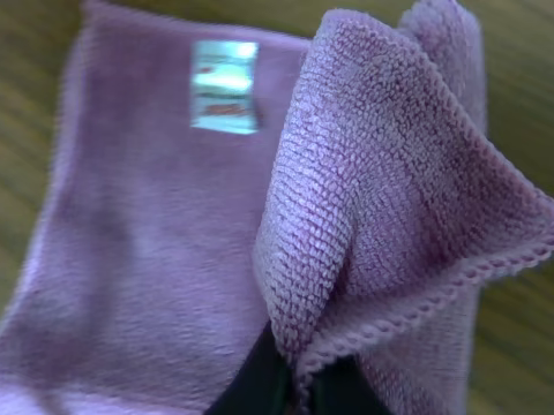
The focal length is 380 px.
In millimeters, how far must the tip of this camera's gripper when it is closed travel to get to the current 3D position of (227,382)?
51

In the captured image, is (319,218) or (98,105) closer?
(319,218)

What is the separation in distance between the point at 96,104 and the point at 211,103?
4.6cm

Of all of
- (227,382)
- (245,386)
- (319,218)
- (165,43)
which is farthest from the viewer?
(165,43)

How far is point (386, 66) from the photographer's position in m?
0.100

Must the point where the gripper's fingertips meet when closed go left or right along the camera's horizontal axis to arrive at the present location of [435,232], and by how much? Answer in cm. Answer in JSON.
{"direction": "right", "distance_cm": 4.1}

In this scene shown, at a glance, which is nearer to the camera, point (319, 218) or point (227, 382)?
point (319, 218)

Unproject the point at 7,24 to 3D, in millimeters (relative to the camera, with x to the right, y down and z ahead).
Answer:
(-109, -74, 156)

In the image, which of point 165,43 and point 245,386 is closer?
point 245,386

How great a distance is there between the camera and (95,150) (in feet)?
0.488

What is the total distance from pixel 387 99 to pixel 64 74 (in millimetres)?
129

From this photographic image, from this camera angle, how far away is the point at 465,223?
10.6 centimetres

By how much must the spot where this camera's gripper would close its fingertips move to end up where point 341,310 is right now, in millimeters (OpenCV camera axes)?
(11, -10, -6)

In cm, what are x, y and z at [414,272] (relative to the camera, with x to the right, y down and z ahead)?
(3.9, 1.8, 10.4)

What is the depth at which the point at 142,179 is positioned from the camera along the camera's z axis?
0.480 ft

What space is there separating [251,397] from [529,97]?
167mm

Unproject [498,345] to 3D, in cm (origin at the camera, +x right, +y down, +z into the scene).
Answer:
(8.6, 5.4, 14.0)

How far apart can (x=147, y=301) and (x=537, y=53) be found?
19.3 cm

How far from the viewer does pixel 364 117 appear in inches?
3.93

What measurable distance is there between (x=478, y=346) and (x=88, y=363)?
0.143 metres

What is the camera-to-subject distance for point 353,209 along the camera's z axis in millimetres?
96

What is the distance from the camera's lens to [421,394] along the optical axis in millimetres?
120

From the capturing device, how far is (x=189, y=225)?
0.468 ft

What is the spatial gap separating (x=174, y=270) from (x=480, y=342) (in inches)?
4.72

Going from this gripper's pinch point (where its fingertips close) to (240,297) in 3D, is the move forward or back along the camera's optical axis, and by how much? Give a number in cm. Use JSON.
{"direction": "forward", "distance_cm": 4.3}

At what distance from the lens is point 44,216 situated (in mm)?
145

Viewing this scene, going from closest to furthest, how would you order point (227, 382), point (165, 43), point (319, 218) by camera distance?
point (319, 218)
point (227, 382)
point (165, 43)
